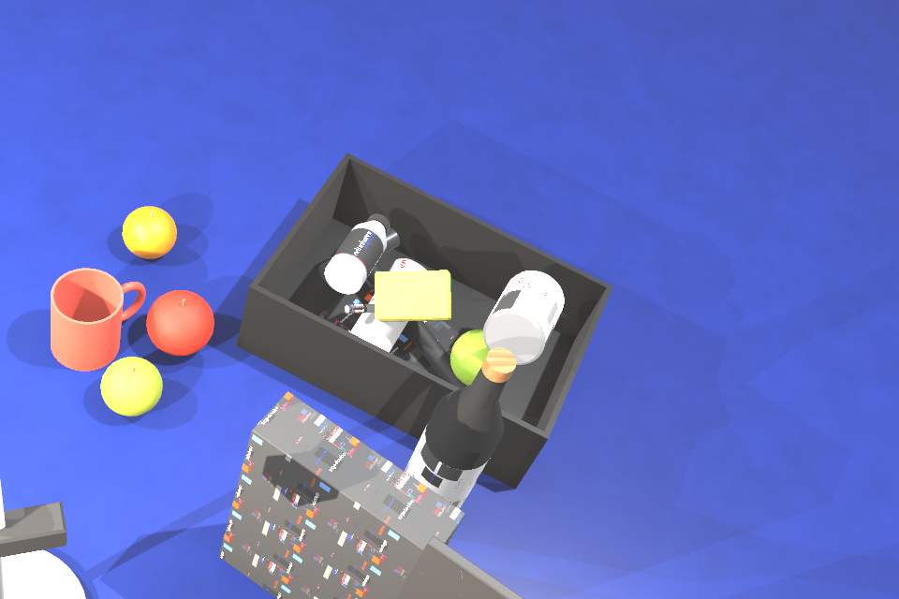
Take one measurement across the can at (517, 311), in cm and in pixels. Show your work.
True size ≈ 7.0 cm
Edge pixels: (498, 301), (551, 330)
Size in pixels = √((551 − 498)² + (330 − 301)²) = 60 px
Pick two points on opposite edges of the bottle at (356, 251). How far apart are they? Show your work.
True size ≈ 4.7 cm
Edge pixels: (343, 242), (376, 264)
Size in pixels = √((376 − 343)² + (264 − 242)²) = 40 px
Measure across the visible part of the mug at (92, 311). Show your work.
True size ≈ 11.6 cm
Edge pixels: (75, 369), (104, 272)
Size in pixels = √((104 − 75)² + (369 − 272)²) = 101 px
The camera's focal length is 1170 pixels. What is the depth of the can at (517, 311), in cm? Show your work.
Distance from the camera = focal length × true size / size in pixels = 1170 × 7.0 / 60 = 136.5 cm
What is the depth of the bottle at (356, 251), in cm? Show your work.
Distance from the camera = focal length × true size / size in pixels = 1170 × 4.7 / 40 = 137.5 cm
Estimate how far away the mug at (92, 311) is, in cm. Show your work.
Distance from the camera = focal length × true size / size in pixels = 1170 × 11.6 / 101 = 134.4 cm
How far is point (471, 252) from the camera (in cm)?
152.9
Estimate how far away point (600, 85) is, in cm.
191.4
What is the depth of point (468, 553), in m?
1.339
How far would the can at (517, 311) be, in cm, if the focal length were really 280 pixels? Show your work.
Distance from the camera = focal length × true size / size in pixels = 280 × 7.0 / 60 = 32.7 cm
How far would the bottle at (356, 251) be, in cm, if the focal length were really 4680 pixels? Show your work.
Distance from the camera = focal length × true size / size in pixels = 4680 × 4.7 / 40 = 549.9 cm
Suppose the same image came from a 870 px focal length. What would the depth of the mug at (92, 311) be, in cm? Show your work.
Distance from the camera = focal length × true size / size in pixels = 870 × 11.6 / 101 = 99.9 cm
